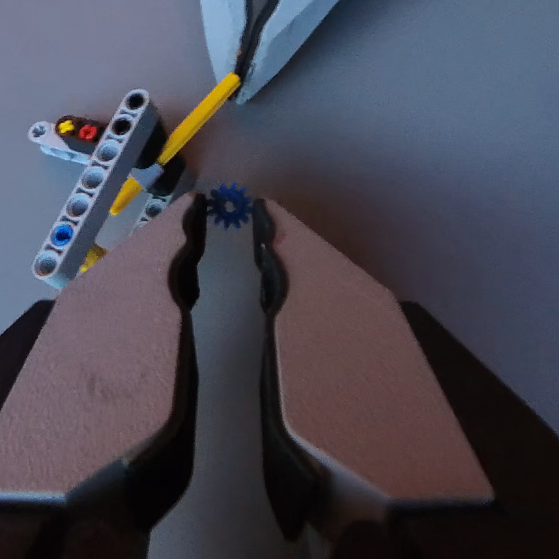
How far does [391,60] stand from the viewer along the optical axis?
0.19m

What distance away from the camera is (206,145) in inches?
6.82

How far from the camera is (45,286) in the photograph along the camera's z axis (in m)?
0.15

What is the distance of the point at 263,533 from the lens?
0.15 meters
